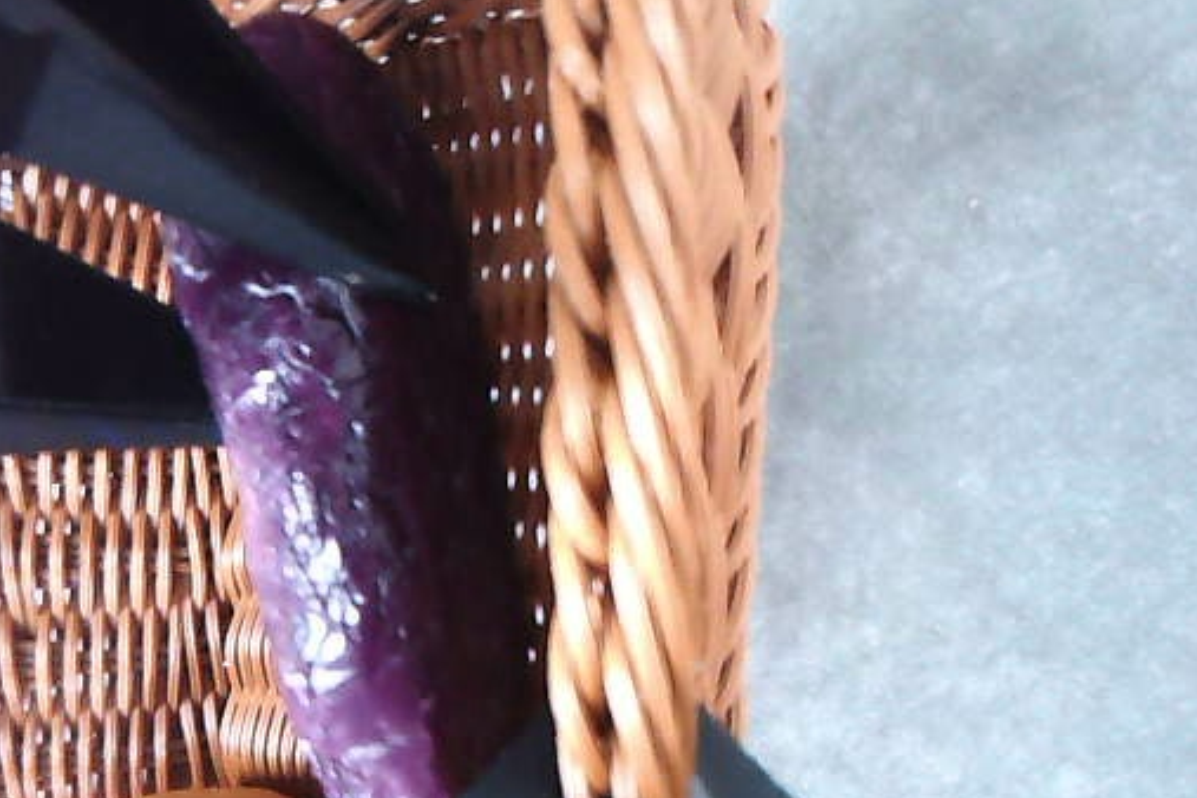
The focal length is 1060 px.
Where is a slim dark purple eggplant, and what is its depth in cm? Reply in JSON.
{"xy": [348, 393], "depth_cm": 14.5}
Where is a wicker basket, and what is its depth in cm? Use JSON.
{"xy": [589, 83], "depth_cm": 9.5}
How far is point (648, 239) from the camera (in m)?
0.093
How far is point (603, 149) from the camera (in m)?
0.096
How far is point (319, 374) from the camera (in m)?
0.144
